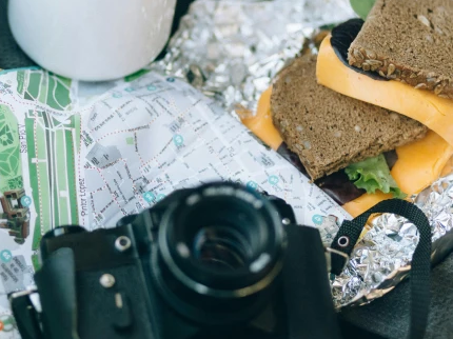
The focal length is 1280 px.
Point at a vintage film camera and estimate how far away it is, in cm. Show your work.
Location: (185, 308)
Edge pixels: (18, 324), (328, 290)
Size in the image = √((328 − 18)² + (324 − 290)²) = 312 px
Physical size ≈ 13.0 cm
Depth = focal length × physical size / size in the image = 1280 × 13.0 / 312 = 53.3 cm
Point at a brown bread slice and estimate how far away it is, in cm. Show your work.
Location: (332, 122)
Edge pixels: (272, 98), (419, 138)
Size in the image = √((419 − 272)² + (138 − 98)²) = 152 px
Physical size ≈ 7.8 cm
Depth = focal length × physical size / size in the image = 1280 × 7.8 / 152 = 65.7 cm
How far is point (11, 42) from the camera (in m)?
0.69
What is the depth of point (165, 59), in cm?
69.5
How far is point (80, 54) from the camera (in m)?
0.64
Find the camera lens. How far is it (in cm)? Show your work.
Location: (218, 247)
Edge pixels: (163, 292), (272, 202)
Size in the image = √((272 − 163)² + (292 − 202)²) = 141 px
Physical size ≈ 5.8 cm
Depth = focal length × physical size / size in the image = 1280 × 5.8 / 141 = 52.7 cm
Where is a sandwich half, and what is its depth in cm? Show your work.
Location: (346, 140)
Edge pixels: (261, 100), (432, 180)
Size in the image = √((432 − 261)² + (180 − 100)²) = 189 px
Physical size ≈ 9.6 cm
Depth = focal length × physical size / size in the image = 1280 × 9.6 / 189 = 65.0 cm
